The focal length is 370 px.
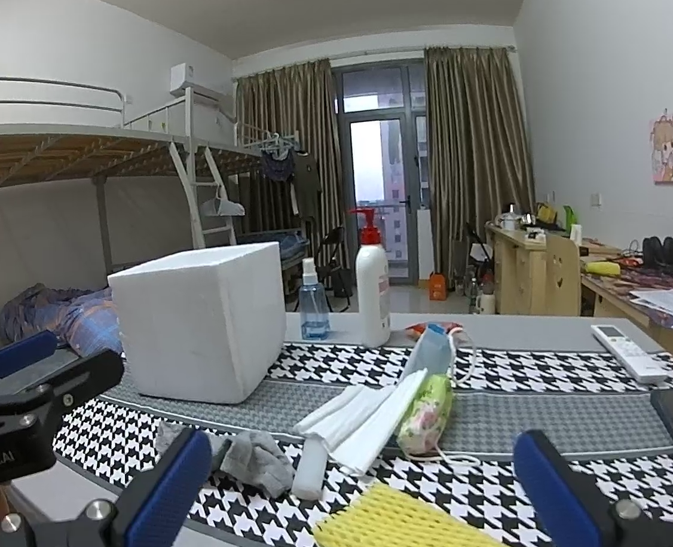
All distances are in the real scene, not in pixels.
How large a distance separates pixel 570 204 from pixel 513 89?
1.777m

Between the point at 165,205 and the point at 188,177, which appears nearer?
the point at 188,177

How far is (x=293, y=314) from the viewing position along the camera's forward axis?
2.381ft

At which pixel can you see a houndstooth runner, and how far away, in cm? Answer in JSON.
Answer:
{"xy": [615, 483], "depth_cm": 18.8}

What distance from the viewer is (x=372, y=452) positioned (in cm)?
26.1

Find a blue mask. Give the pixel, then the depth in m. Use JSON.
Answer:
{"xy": [433, 353], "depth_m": 0.334}

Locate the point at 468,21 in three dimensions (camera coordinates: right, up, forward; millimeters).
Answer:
(1389, 2936, 3241)

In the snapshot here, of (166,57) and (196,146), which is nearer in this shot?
(196,146)

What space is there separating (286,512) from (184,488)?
0.182m

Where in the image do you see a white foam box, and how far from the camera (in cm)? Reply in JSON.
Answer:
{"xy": [200, 320], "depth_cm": 37.3}

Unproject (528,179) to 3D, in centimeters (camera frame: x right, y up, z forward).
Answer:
(198.4, 106.0, 340.6)

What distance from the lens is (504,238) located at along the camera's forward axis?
8.207 feet

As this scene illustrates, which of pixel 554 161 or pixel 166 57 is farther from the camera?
pixel 166 57

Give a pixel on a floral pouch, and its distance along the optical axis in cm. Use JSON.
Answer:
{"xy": [427, 413], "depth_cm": 27.4}

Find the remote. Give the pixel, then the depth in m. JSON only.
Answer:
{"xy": [627, 353], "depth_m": 0.366}

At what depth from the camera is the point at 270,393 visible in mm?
411

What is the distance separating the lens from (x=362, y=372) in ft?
1.472

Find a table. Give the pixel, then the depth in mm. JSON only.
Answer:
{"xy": [481, 338], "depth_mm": 517}

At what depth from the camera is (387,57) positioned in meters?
3.680

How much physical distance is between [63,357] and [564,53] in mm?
3601

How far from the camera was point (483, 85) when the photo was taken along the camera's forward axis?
340.7cm

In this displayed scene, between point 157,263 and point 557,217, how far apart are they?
3.068 m

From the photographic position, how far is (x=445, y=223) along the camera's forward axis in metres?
3.770
